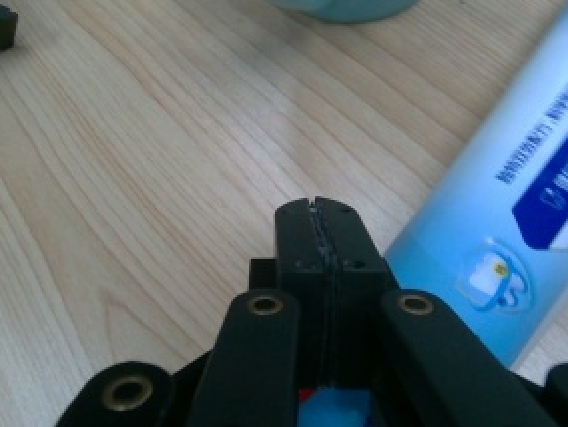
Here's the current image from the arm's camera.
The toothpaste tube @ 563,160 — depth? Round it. The toothpaste tube @ 563,160 sits about 4 inches away.
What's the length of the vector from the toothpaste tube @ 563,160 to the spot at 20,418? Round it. It comes to 7 inches.
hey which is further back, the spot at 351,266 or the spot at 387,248 The farther one is the spot at 387,248.
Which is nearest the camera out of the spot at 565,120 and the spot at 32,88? Going with the spot at 565,120.
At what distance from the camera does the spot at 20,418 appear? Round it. Its depth is about 5 inches.
